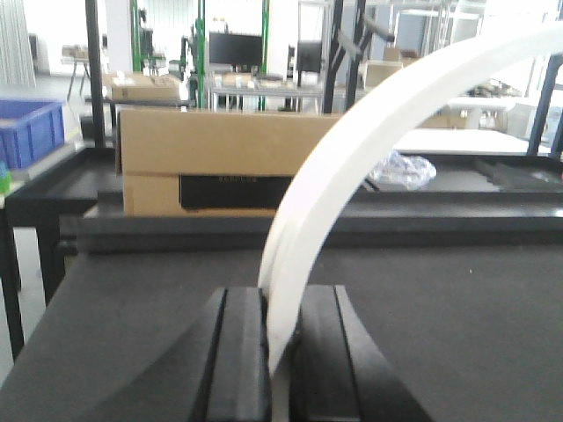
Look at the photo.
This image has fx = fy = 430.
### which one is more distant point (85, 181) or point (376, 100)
point (85, 181)

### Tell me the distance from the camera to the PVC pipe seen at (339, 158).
89 millimeters

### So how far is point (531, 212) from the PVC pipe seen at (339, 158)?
1309 millimeters

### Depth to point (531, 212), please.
1197 millimeters

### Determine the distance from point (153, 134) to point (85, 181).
751 millimeters

